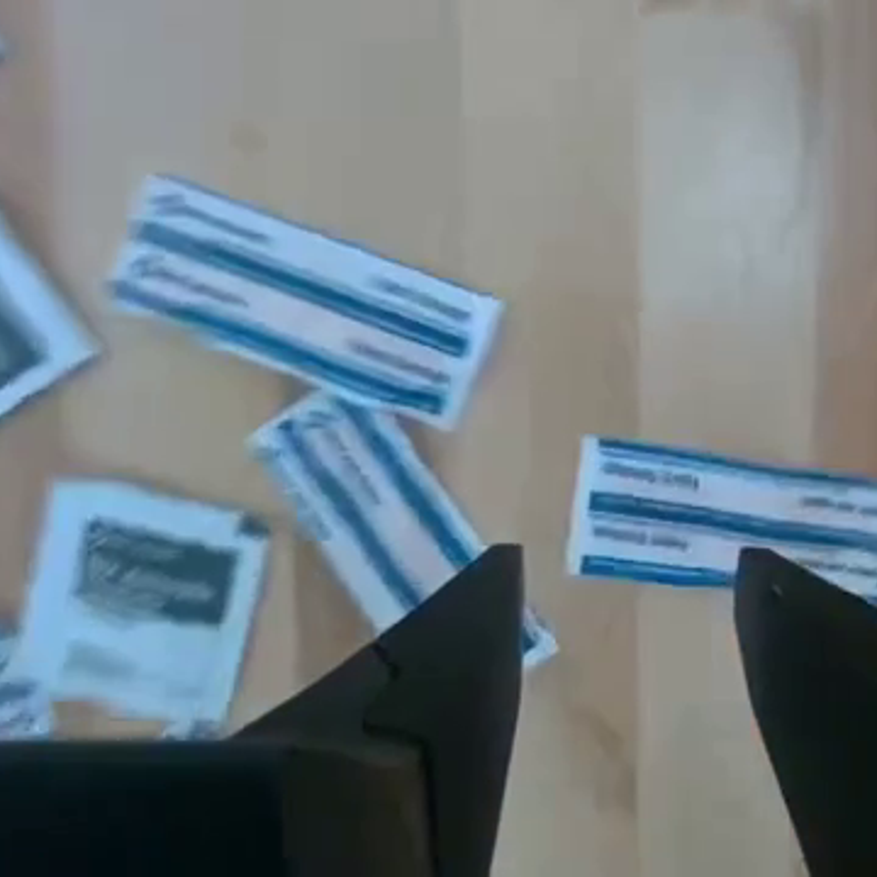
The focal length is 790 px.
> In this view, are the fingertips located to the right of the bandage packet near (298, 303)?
yes
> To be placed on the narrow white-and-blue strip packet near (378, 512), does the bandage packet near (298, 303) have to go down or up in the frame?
down
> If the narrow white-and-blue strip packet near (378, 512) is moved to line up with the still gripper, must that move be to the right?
yes
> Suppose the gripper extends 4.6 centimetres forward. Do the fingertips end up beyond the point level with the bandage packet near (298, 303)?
no
